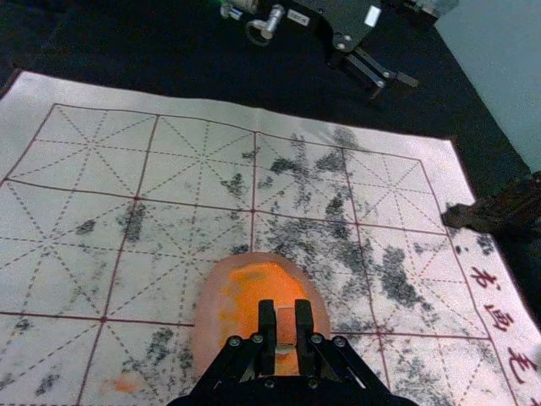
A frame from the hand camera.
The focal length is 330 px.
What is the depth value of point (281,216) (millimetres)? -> 297
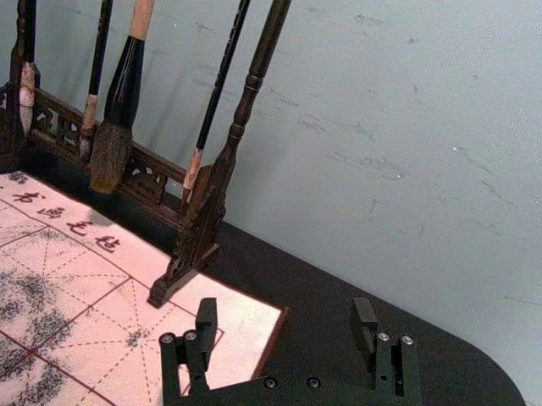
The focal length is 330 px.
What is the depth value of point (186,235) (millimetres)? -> 285
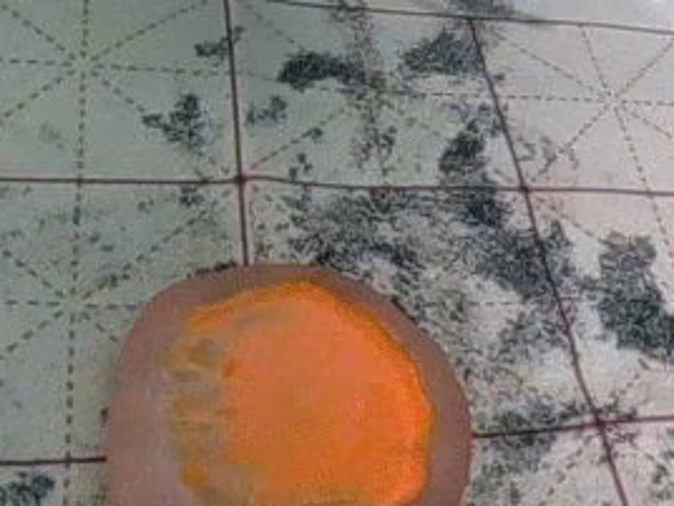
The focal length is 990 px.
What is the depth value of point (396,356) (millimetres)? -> 277
